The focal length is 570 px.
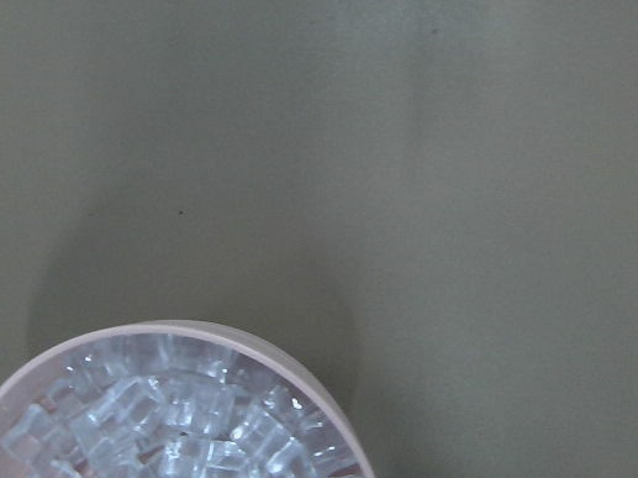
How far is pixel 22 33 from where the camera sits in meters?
0.322

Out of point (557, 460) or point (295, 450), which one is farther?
point (557, 460)

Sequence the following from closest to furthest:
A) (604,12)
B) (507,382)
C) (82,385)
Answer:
(82,385), (604,12), (507,382)

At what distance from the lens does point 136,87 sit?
0.321 metres

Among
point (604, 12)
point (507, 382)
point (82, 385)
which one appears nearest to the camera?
point (82, 385)

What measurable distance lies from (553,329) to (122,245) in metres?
0.251

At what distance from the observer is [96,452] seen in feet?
0.928

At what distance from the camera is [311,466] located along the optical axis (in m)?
0.284

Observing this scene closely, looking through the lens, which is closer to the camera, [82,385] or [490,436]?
[82,385]

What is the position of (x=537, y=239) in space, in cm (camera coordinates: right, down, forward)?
(11.9, 0.0, 31.5)

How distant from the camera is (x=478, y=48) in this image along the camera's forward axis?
0.998ft

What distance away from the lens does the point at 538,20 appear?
0.300m

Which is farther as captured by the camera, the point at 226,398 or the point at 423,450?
the point at 423,450

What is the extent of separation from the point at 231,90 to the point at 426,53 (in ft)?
0.355

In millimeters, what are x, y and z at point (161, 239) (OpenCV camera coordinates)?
(-92, 0, 331)

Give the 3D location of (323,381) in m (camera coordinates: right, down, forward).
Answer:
(0.003, 0.083, 0.334)

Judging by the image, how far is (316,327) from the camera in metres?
0.331

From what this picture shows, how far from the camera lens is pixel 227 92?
0.317 m

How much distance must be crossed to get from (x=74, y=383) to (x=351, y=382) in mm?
150

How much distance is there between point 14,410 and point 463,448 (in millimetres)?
239

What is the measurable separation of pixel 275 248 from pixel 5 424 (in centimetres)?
15.8

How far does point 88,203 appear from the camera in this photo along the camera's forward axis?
0.332 meters

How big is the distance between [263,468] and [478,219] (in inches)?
6.83
